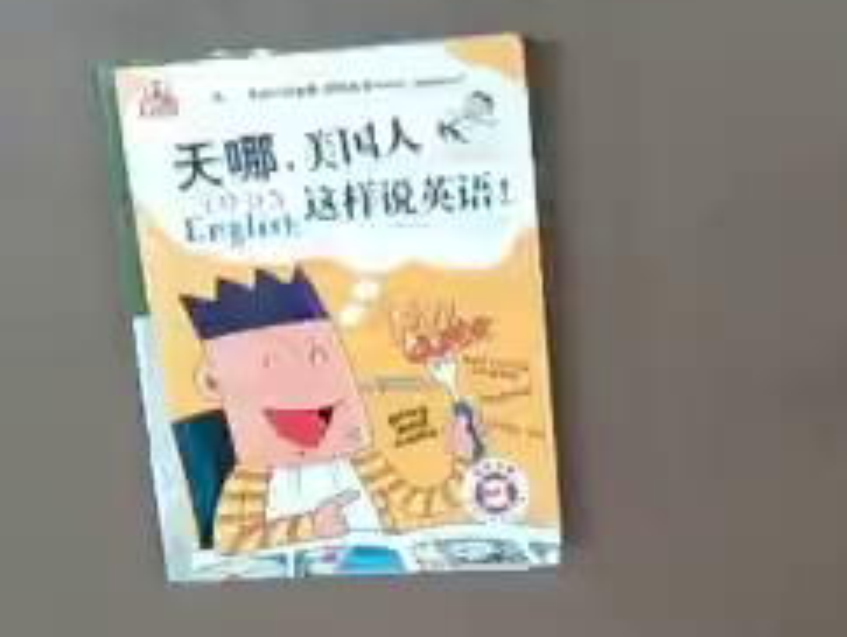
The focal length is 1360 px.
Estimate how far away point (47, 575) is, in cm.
65.7
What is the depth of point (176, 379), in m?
0.61
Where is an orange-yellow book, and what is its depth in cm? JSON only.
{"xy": [341, 309], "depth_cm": 59.3}
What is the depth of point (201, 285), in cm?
59.3
